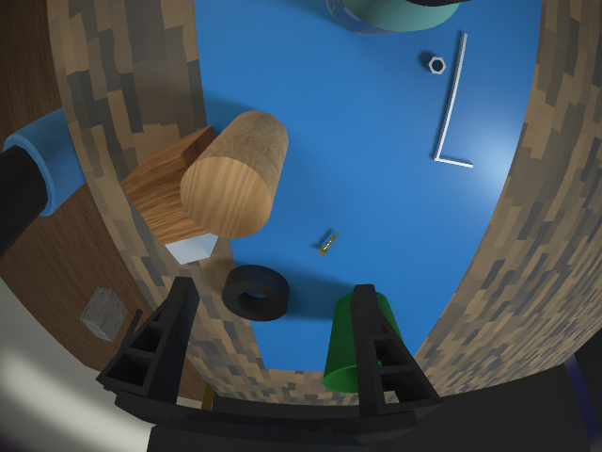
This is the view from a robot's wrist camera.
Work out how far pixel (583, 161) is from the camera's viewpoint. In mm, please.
140 millimeters
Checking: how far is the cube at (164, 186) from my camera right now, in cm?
12.9 centimeters
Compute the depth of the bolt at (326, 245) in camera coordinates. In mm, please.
203 millimeters
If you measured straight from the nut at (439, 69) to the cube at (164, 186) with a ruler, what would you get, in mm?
164 millimeters
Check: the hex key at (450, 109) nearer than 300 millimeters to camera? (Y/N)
Y
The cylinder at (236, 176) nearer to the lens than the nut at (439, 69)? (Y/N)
Y
